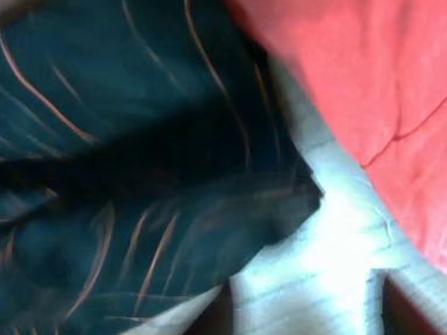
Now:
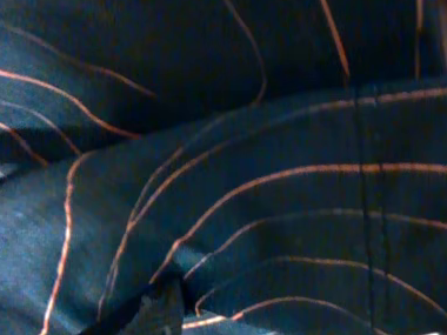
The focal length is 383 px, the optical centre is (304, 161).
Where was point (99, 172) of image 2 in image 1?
[118, 158]
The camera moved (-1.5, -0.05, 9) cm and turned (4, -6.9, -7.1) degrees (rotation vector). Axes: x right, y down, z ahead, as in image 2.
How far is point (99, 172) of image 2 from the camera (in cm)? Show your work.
In image 1: (118, 158)
Lens distortion: small
Corrected for the turn = (118, 158) rotated by (-4, 6.9, 7.1) degrees = (172, 165)
Disparity in x = 172 − 99 = 73 px
Pixels from centre = 172 − 304 = -132 px
Depth = (focal length × move right − pixels from centre × move ahead) ÷ disparity = (383 × (-1.5) − (-132) × 9) ÷ 73 = (-574.5 − (-1188)) ÷ 73 = 613.5 ÷ 73 = 8.4 cm
